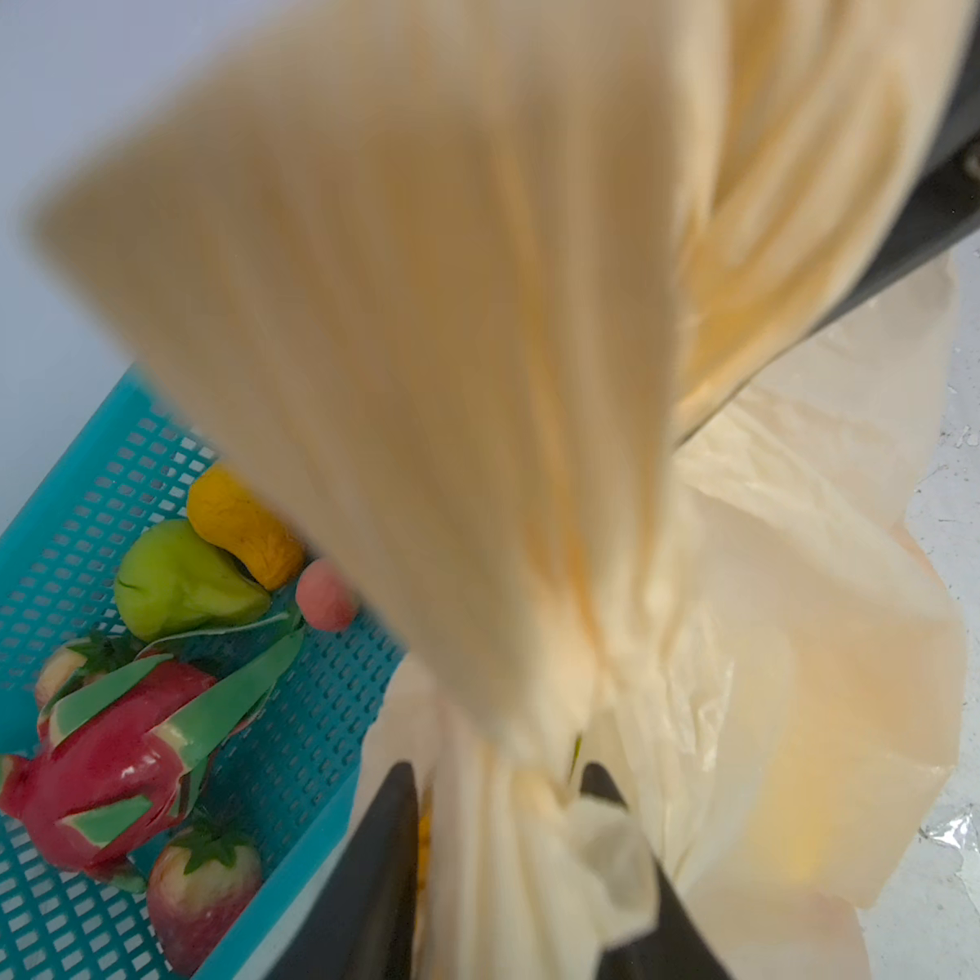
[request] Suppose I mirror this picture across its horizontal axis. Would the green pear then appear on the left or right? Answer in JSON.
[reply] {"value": "left"}
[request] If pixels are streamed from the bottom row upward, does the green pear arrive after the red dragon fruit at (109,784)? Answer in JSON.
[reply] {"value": "yes"}
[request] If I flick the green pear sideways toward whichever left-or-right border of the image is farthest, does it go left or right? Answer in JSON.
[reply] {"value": "right"}
